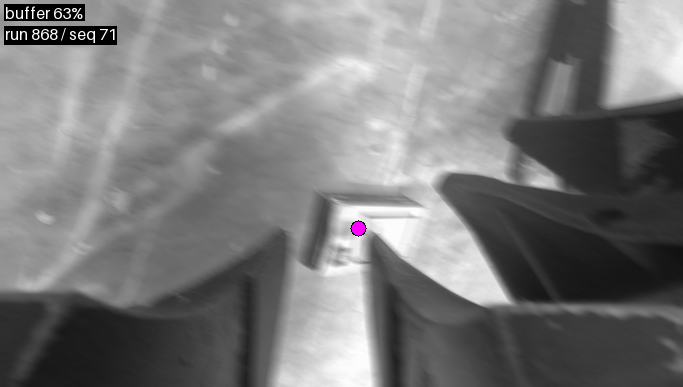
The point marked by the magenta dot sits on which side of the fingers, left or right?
right

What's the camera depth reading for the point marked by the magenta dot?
0.173 meters

